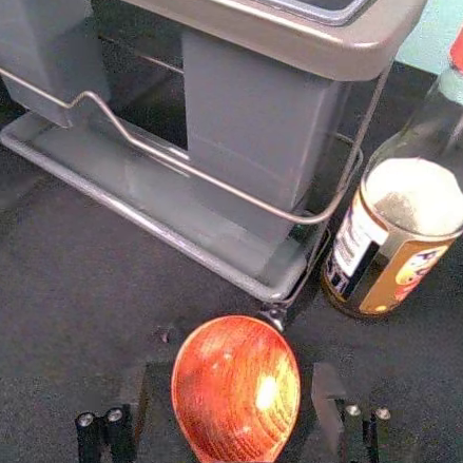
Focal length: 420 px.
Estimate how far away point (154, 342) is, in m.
0.228
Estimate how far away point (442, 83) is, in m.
0.138
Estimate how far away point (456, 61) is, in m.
0.127
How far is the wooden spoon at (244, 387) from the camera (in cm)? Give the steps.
Real size ≈ 6.0 cm
Opposite edges: (170, 399), (300, 379)
Size in pixels = √((300 − 170)² + (399 − 379)²) = 132 px
Depth = focal length × real size / size in pixels = 420 × 6.0 / 132 = 19.1 cm
